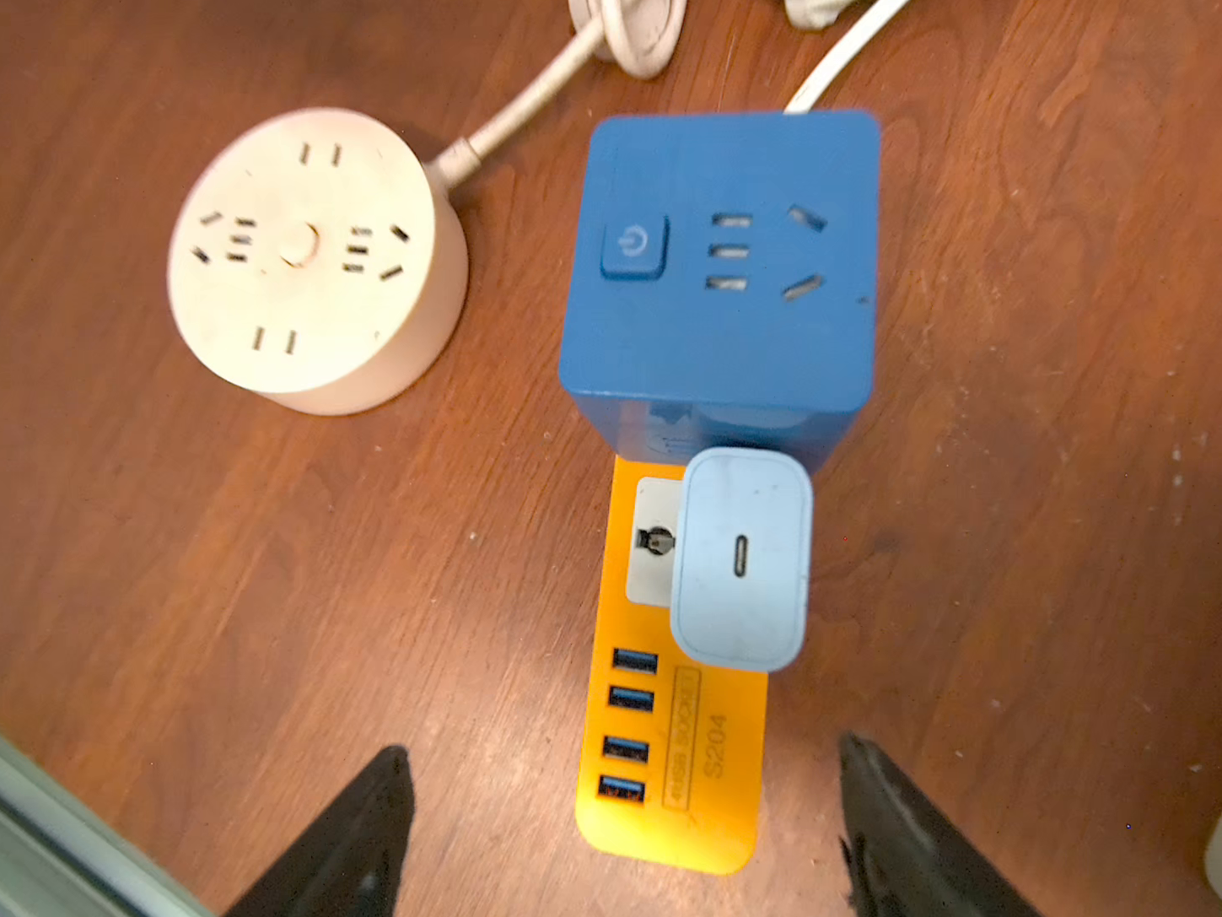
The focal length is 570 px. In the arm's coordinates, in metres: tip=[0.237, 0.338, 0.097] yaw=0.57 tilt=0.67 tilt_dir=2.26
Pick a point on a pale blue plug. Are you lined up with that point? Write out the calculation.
Pale blue plug: at (741, 558)
Spot straight below the gripper: (659, 704)
Offset right in the image ≈ 0.020 m
Offset up in the image ≈ 0.035 m
Image right, in the arm's axes = (cos(yaw), sin(yaw)) = (cos(0.57), sin(0.57)) = (0.842, 0.540)
Image up, in the arm's axes = (-sin(yaw), cos(yaw)) = (-0.540, 0.842)
Move = offset right × image right + offset up × image up = 0.020 × (0.842, 0.540) + 0.035 × (-0.540, 0.842) = (-0.002, 0.040) m
New position = tip + move = (0.237, 0.338) + (-0.002, 0.040) = (0.235, 0.378) m
Distance to move = √((-0.002)² + 0.040²) = 0.040 m
Lined up (within 0.02 m)? 0.040 ≥ 0.02, so no
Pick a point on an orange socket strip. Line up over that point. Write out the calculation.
Orange socket strip: at (713, 746)
Spot straight below the gripper: (659, 704)
Offset right in the image ≈ 0.015 m
Offset up in the image ≈ -0.010 m
Image right, in the arm's axes = (cos(yaw), sin(yaw)) = (cos(0.57), sin(0.57)) = (0.842, 0.540)
Image up, in the arm's axes = (-sin(yaw), cos(yaw)) = (-0.540, 0.842)
Move = offset right × image right + offset up × image up = 0.015 × (0.842, 0.540) + (-0.010) × (-0.540, 0.842) = (0.018, 0.000) m
New position = tip + move = (0.237, 0.338) + (0.018, 0.000) = (0.255, 0.338) m
Distance to move = √(0.018² + 0.000²) = 0.018 m
Lined up already (within 0.02 m)? 0.018 < 0.02, so yes
